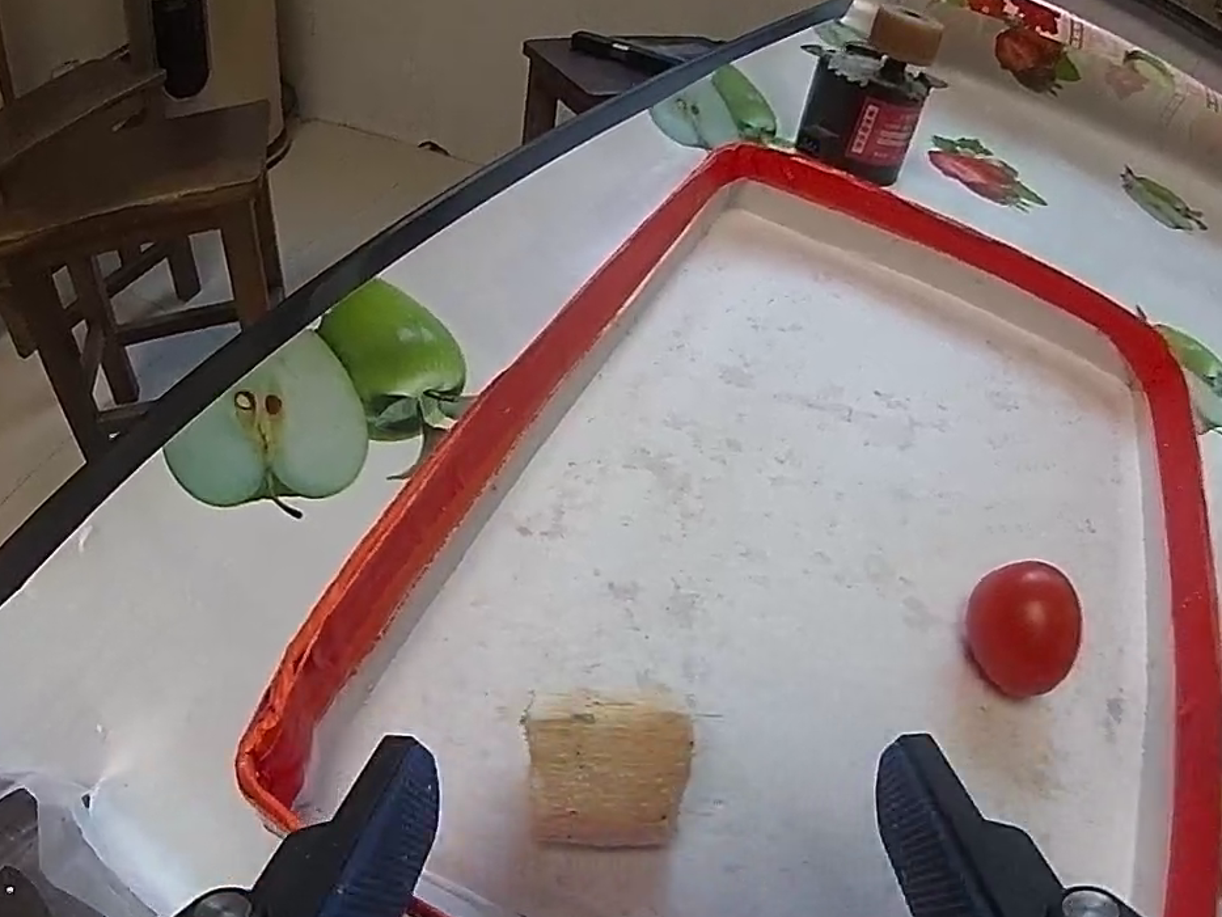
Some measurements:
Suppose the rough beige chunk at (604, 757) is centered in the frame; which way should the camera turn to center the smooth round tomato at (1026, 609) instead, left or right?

Right

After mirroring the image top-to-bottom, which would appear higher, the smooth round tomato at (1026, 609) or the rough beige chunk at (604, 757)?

The rough beige chunk

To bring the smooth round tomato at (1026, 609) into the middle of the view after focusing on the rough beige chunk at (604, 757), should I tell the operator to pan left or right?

Right

